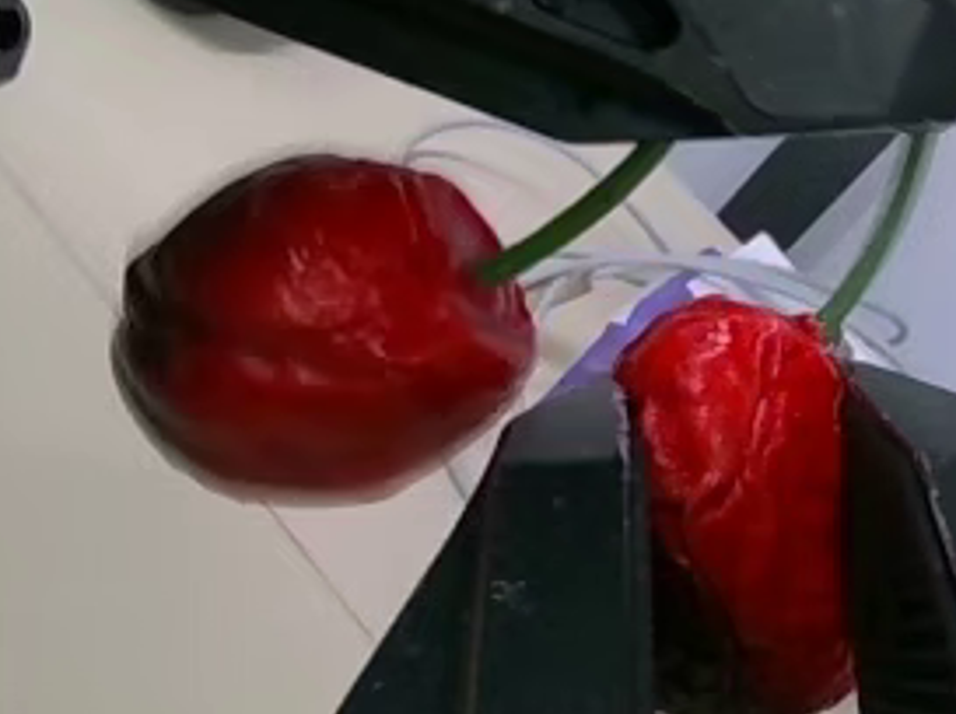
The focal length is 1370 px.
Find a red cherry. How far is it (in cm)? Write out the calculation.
Position in the image: (309, 351)
Edges: (150, 433), (490, 229)
Size in pixels = sqrt((490 - 150)**2 + (433 - 229)**2) = 397 px
True size ~ 2.9 cm
Depth = focal length * true size / size in pixels = 1370 * 2.9 / 397 = 10.0 cm
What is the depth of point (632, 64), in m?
0.09
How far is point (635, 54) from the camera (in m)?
0.09
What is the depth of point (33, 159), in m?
0.41
